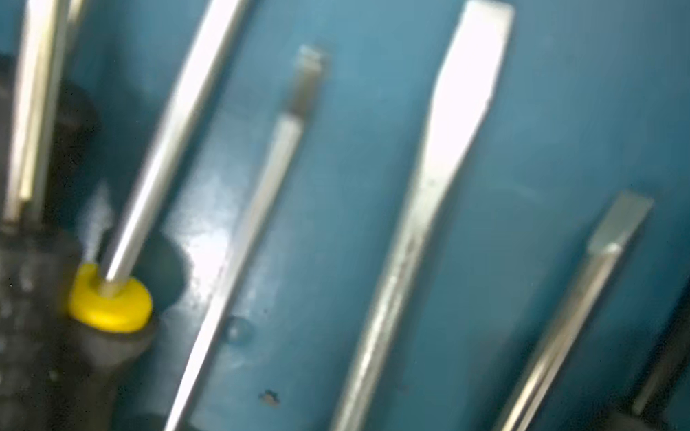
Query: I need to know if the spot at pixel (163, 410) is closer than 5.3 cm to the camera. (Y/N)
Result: N
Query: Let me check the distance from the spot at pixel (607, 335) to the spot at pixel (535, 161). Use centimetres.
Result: 2.9
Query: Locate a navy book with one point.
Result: navy book not found
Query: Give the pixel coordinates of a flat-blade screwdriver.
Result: (398, 279)
